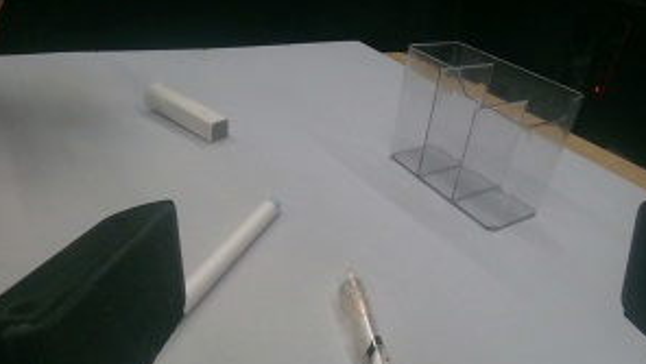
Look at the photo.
Work out which of point x=254, y=96 and the white marker near x=230, y=249 is closer to the camera. Format: JSON
Answer:
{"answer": "white marker near x=230, y=249"}
Depth comparison between the white rectangular eraser near x=186, y=112 and point x=407, y=325: which is farther? Format: JSON
Answer:
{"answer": "white rectangular eraser near x=186, y=112"}
I'd like the distance from the camera to point x=345, y=9. (Unit: metres) Round it. Format: JSON
Answer:
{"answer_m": 1.27}
Need depth of point x=108, y=238 from the camera. (Unit: metres) Round it. Format: JSON
Answer:
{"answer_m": 0.07}
What depth would a depth sensor at the camera report for point x=348, y=205, in metres? Round it. Format: JSON
Answer:
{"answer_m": 0.35}
